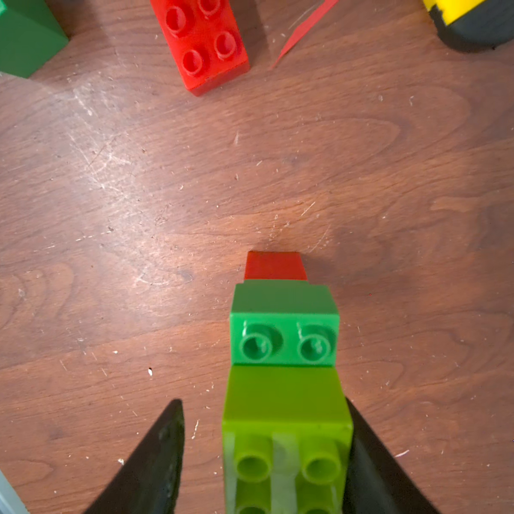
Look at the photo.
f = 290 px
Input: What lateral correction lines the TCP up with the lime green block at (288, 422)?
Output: Estimate: 0.6 cm right.
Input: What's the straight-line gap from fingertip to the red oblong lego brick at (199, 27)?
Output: I estimate 15.0 cm.
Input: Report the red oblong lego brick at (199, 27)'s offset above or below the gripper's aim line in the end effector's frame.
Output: It's 11.4 cm up.
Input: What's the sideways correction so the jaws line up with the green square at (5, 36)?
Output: That's 10.7 cm left.
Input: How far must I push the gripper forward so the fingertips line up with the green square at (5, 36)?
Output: It's 7.9 cm.
